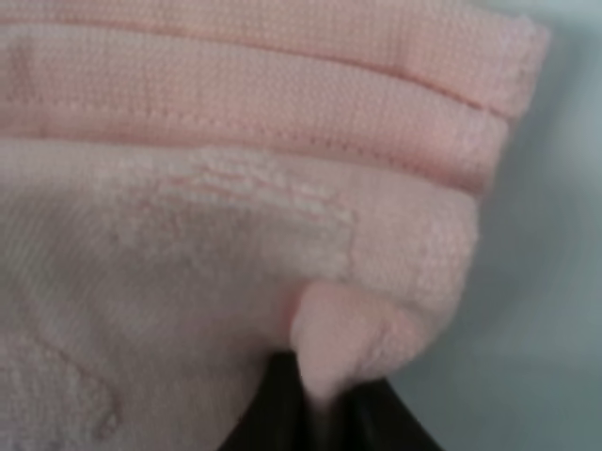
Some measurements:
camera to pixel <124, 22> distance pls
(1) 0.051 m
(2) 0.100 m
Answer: (2) 0.100 m
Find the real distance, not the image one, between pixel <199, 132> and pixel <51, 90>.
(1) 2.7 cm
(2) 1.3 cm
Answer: (1) 2.7 cm
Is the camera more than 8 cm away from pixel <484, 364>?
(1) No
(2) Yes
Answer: (2) Yes
